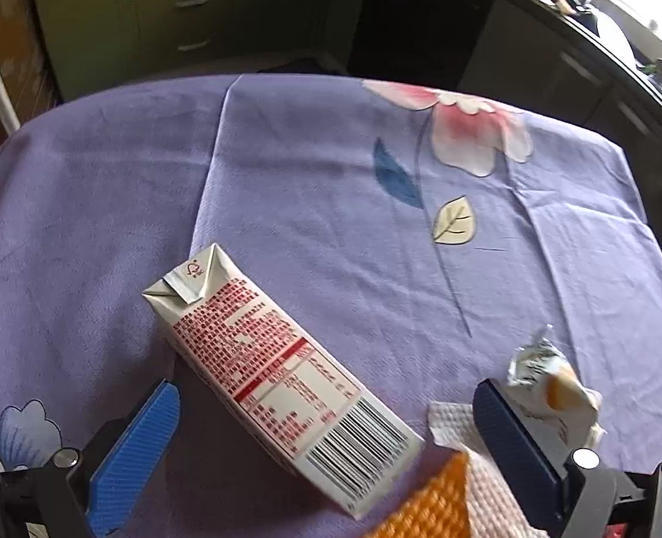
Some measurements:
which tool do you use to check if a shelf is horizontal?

A spirit level

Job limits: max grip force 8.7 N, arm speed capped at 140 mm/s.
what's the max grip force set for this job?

8.7 N

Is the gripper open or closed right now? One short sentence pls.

The gripper is open.

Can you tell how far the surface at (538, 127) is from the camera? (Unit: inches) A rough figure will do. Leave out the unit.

12

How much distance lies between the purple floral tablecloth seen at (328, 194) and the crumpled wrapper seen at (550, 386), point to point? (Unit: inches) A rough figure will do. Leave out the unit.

7

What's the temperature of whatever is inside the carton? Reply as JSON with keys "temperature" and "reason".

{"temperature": null, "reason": "can't tell the temperature from a photo"}

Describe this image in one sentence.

A gripper is positioned over a table with a purple floral cloth, where a red-and-white carton with a barcode lies near a crumpled wrapper and some orange and white textured material.

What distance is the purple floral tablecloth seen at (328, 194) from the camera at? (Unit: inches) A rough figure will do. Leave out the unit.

9

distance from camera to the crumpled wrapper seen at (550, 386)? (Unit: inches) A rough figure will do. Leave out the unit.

6

